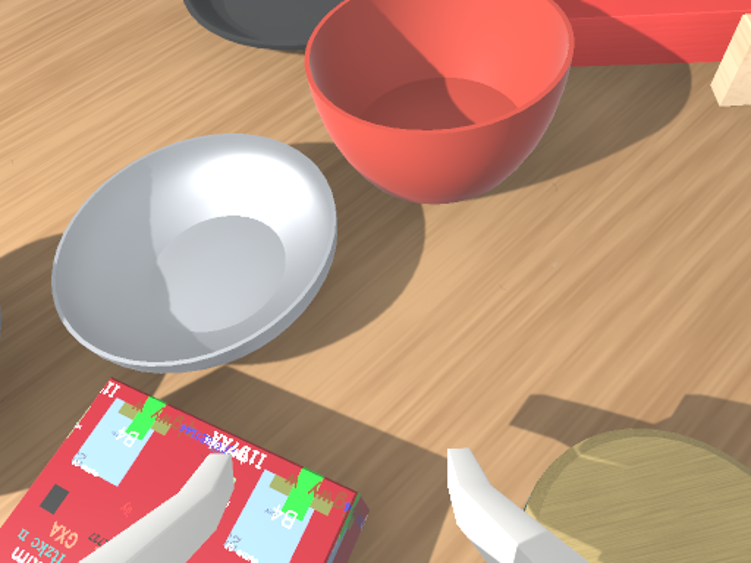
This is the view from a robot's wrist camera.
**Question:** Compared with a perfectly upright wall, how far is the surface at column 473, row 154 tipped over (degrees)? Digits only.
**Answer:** 5

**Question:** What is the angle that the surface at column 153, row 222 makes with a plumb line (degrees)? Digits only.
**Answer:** 62

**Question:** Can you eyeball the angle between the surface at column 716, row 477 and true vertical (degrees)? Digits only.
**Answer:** 90

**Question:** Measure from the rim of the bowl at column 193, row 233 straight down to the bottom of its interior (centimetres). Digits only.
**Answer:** 2.9

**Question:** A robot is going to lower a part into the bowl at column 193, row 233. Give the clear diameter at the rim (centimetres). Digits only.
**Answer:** 12.7

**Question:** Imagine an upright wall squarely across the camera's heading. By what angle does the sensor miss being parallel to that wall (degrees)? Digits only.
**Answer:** 56

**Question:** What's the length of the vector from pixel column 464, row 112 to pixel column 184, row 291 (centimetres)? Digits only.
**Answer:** 18.1

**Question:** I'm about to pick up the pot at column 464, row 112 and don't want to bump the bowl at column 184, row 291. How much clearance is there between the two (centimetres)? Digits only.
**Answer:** 1.5

